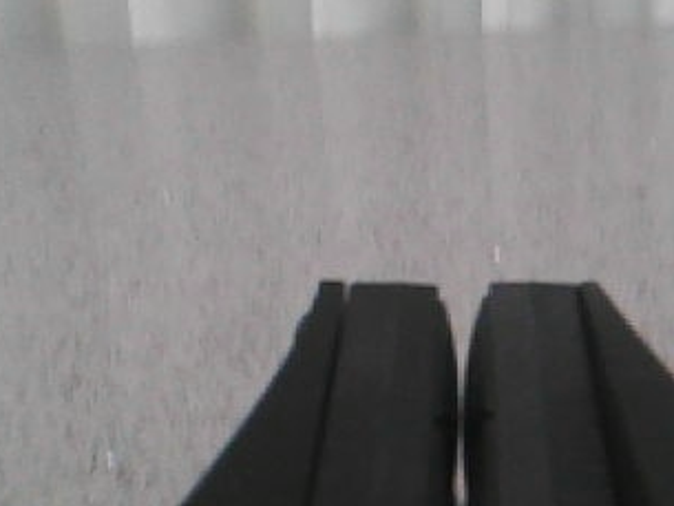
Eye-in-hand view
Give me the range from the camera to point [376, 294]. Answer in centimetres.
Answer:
11.3 centimetres
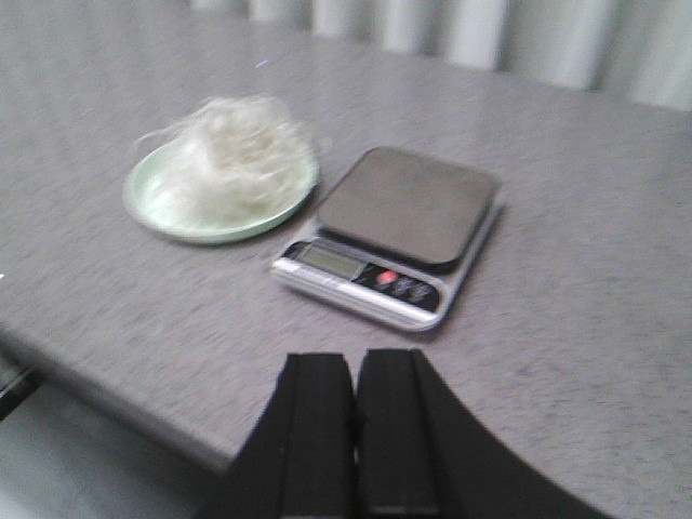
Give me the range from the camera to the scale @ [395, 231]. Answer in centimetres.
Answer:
44.9 centimetres
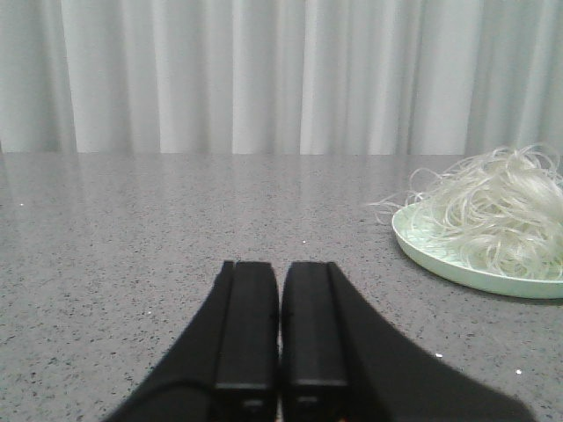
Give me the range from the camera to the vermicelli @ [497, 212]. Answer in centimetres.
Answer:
35.2 centimetres
